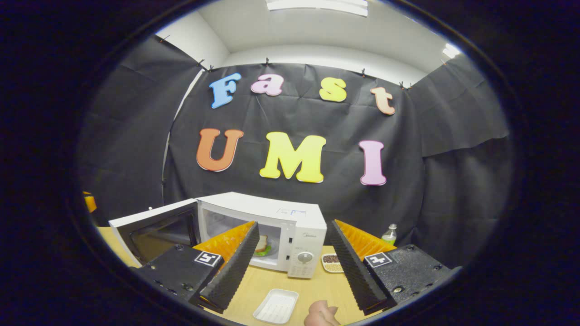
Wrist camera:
**Compared with the food at pixel x=262, y=246, is the surface at x=237, y=168 closer to the camera?**
No

**distance camera the surface at x=178, y=131
In centimeters, please.**
Around 73.5 cm

**Please report the distance between the lens and the surface at x=240, y=182. In centimeters, please.**
Around 77.6 cm

